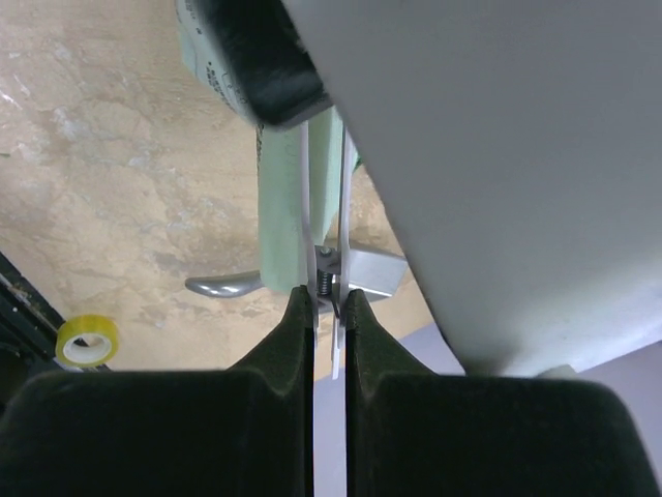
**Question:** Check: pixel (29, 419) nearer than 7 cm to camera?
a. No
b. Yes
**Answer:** b

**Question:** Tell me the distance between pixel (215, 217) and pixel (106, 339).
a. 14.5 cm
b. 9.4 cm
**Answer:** a

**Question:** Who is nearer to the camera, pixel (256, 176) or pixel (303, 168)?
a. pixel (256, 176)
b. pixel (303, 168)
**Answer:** b

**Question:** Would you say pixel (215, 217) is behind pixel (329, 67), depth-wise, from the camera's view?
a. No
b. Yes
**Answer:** b

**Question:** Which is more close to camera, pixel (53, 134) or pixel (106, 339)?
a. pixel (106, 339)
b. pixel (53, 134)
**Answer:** b

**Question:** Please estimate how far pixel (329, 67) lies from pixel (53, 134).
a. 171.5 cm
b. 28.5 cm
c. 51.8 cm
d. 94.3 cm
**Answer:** b

